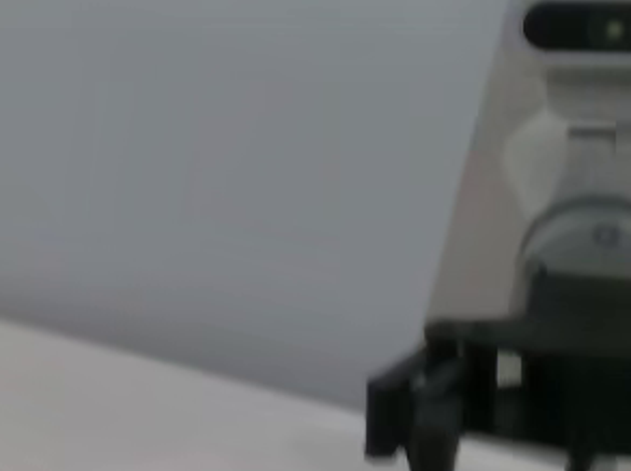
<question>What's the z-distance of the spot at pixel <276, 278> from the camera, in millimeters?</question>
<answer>875 mm</answer>
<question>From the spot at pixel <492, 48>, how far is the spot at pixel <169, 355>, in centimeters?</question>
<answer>29.6 cm</answer>
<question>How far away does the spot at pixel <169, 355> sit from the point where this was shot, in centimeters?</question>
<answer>88.1 cm</answer>
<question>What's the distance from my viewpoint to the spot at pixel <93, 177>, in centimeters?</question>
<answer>87.2 cm</answer>
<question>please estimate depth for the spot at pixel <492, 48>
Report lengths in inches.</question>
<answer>33.4 in</answer>
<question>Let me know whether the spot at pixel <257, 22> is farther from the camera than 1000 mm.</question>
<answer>nope</answer>
